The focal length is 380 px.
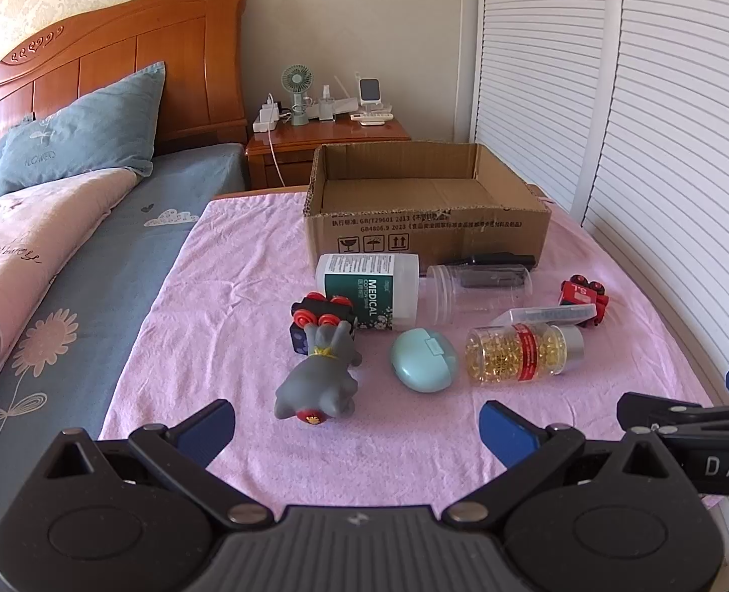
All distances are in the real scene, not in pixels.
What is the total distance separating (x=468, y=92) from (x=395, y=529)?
1.551m

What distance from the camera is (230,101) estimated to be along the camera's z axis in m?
1.047

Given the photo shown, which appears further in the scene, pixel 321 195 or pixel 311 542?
pixel 321 195

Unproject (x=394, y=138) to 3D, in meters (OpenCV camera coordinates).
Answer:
(0.089, -0.459, 1.023)

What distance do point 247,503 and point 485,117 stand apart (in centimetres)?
145.5

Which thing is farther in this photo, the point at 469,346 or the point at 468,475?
the point at 469,346

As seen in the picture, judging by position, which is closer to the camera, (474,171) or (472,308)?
(472,308)

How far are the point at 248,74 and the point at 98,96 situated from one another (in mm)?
546

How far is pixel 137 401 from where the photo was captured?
272mm

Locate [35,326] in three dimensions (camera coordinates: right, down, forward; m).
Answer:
(-0.565, 0.044, 0.456)

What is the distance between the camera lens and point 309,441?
0.251 meters

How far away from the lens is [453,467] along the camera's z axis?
0.760ft

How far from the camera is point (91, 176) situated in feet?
2.420

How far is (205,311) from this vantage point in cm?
35.7

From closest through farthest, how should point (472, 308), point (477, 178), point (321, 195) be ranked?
point (472, 308) → point (321, 195) → point (477, 178)

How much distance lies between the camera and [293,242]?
0.457 meters

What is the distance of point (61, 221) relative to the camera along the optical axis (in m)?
0.572

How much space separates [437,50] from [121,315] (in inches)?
53.76

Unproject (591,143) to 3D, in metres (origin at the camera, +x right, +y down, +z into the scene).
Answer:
(0.484, -0.329, 0.644)

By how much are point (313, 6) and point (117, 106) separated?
0.753 metres

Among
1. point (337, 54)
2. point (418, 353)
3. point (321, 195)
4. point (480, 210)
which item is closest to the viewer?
point (418, 353)

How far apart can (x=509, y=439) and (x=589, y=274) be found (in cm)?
37.7

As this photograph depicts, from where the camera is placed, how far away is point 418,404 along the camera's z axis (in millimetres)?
274
